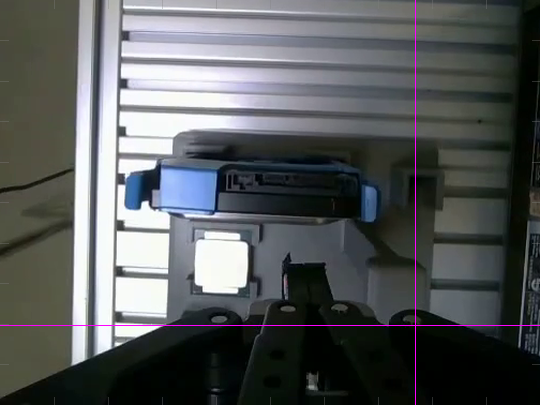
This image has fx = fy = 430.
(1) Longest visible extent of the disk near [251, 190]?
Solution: 10.9 cm.
